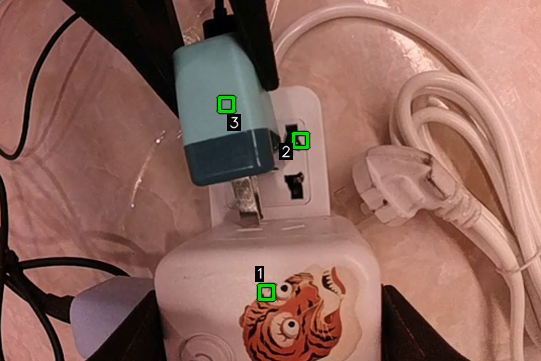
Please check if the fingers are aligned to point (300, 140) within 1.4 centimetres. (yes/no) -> no
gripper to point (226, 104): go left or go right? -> left
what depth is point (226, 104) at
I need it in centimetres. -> 10.4
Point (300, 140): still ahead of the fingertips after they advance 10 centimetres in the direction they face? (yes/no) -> no
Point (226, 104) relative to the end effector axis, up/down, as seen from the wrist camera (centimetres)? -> up 4.8
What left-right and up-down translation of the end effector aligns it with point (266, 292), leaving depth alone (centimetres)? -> left 0.1, up 2.0
